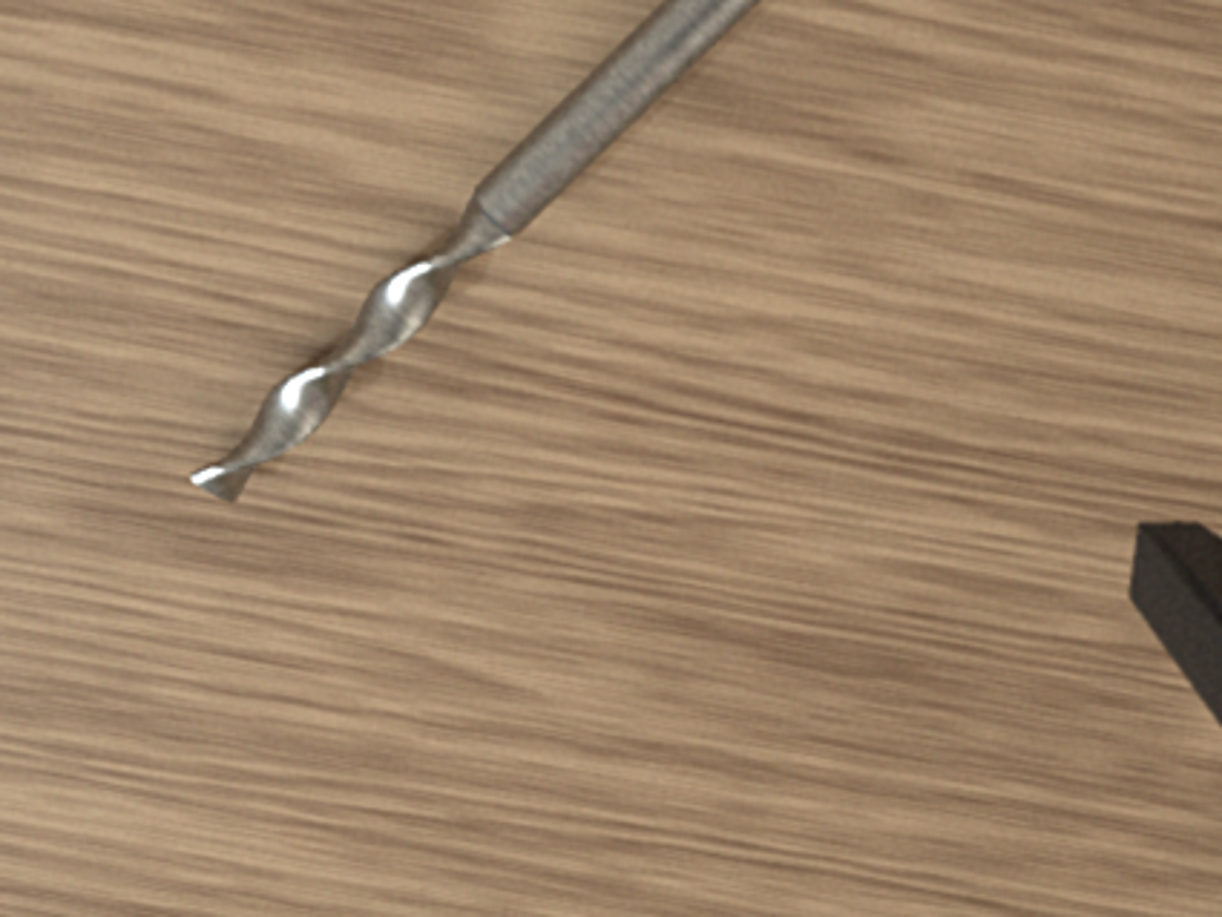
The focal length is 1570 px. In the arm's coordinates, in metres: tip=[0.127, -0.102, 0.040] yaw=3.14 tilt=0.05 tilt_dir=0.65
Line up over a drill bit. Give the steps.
Drill bit: pixel (513, 196)
Going straight down, the gripper lands at: (542, 210)
Gap right in the picture ≈ -0.003 m
Gap up in the picture ≈ 0.004 m
Picture right, in the arm's axes = (cos(yaw), sin(yaw)) = (cos(3.14), sin(3.14)) = (-1.000, 0.002)
Picture up, in the arm's axes = (-sin(yaw), cos(yaw)) = (-0.002, -1.000)
Move = gap right · picture right + gap up · picture up = -0.003 · (-1.000, 0.002) + 0.004 · (-0.002, -1.000) = (0.003, -0.004) m
Target = tip + move = (0.127, -0.102) + (0.003, -0.004) = (0.130, -0.106) m
Distance to move = √(0.003² + (-0.004)²) = 0.005 m
Lined up to begin with (within 0.02 m)? 0.005 < 0.02, so yes
